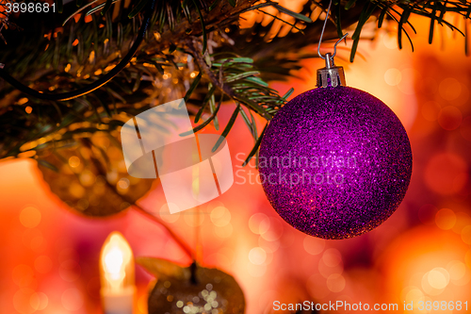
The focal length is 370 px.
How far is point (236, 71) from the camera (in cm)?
20.0
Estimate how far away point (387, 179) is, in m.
0.144
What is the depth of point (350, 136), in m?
0.140
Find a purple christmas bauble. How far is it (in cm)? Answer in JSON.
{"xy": [334, 161], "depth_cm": 13.9}
